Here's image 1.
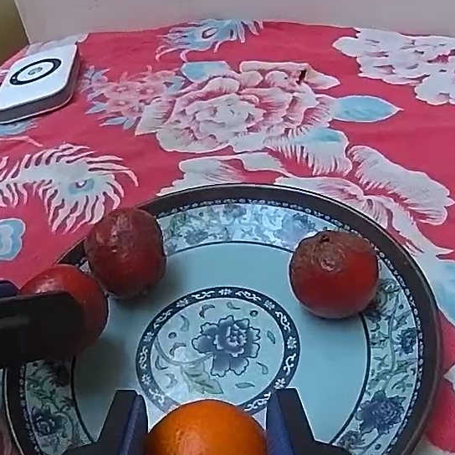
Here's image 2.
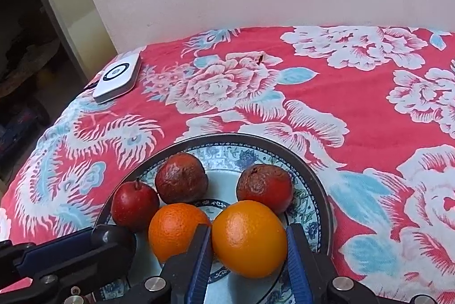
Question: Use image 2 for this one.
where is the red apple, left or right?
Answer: left

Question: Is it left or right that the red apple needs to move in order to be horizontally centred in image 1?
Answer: left

